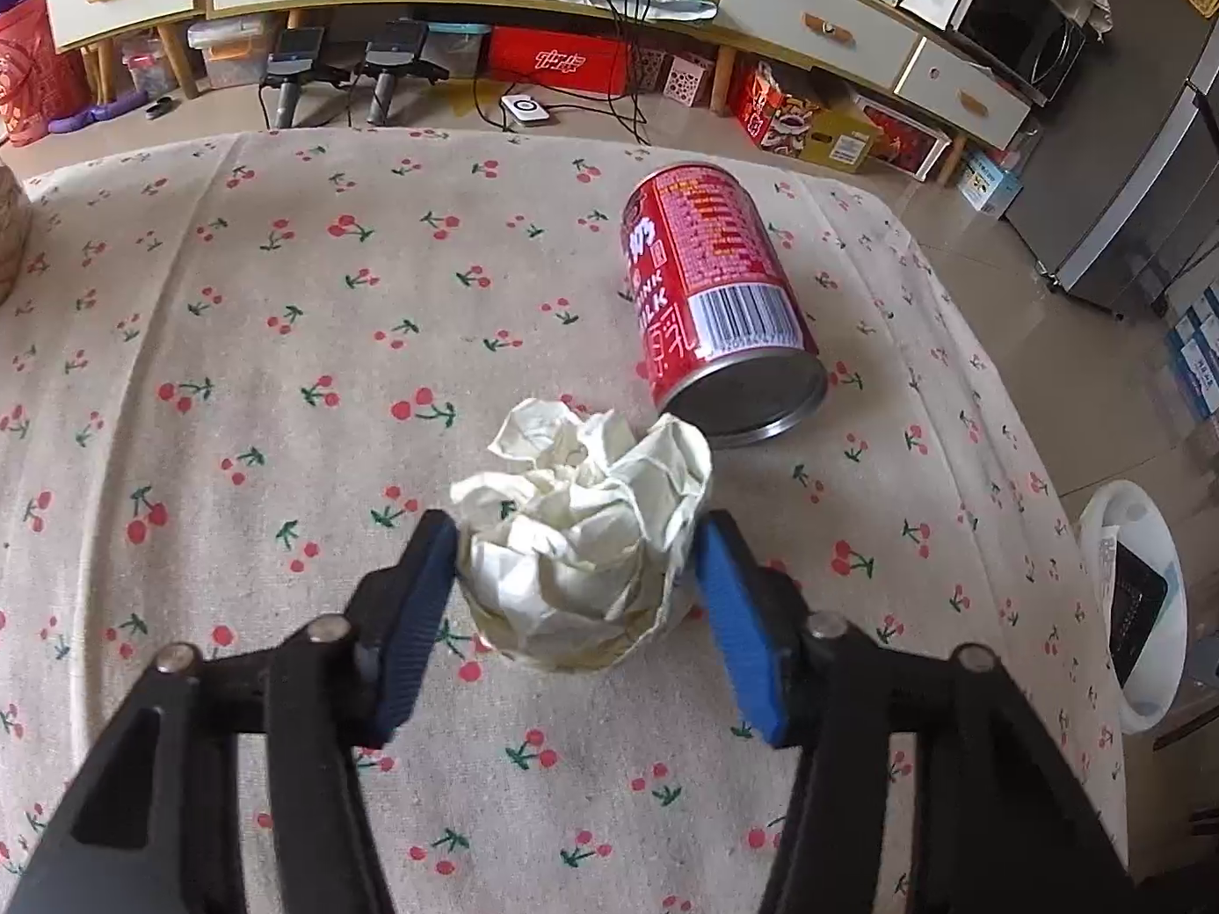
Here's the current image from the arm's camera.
From the lens, the red can is about 138 mm away.
The crumpled paper ball measures 47 mm across.
Along the camera's viewing axis, the table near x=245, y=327 is 154 mm out.
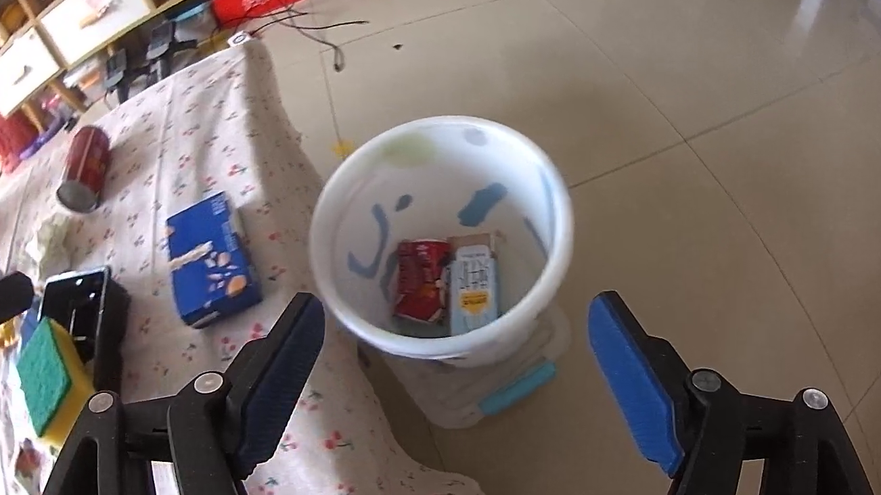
From the lens, the red wrapper is about 407 mm away.
Along the camera's viewing axis, the small carton is 397 mm out.
